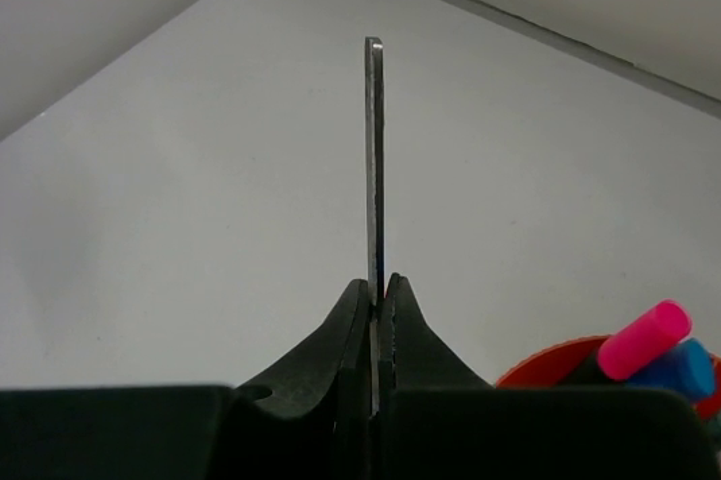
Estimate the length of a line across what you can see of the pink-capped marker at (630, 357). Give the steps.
Physical size ~ 1.6 cm
Edges: (614, 335), (639, 370)
Apparent size = sqrt((639 - 614)**2 + (370 - 335)**2) = 43 px
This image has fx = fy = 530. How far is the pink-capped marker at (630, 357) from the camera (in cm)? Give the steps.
Depth = focal length * physical size / apparent size = 530 * 1.6 / 43 = 19.7 cm
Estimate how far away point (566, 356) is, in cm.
24.0
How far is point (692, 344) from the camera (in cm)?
21.2
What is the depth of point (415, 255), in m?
0.41
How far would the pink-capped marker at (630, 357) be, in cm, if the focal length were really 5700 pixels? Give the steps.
Depth = focal length * physical size / apparent size = 5700 * 1.6 / 43 = 212.1 cm
